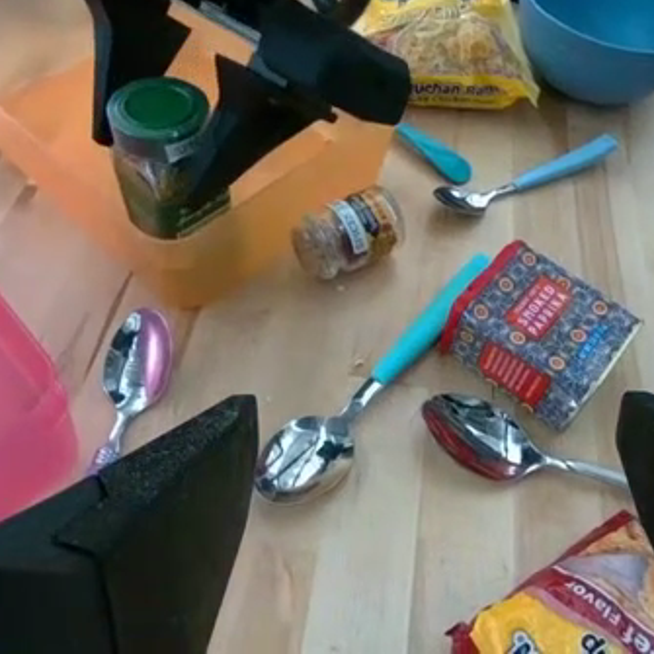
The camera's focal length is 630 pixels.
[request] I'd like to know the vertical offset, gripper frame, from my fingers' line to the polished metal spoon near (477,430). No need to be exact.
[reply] Down 10 centimeters.
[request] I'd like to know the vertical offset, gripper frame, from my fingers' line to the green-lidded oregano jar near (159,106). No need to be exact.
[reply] Up 4 centimeters.
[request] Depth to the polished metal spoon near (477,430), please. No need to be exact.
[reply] 30 centimeters.
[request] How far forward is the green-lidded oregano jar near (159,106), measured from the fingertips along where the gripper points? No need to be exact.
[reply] 20 centimeters.
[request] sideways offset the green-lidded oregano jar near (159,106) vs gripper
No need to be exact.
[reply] Left 11 centimeters.
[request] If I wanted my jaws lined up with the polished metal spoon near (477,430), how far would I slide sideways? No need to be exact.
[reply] Right 3 centimeters.
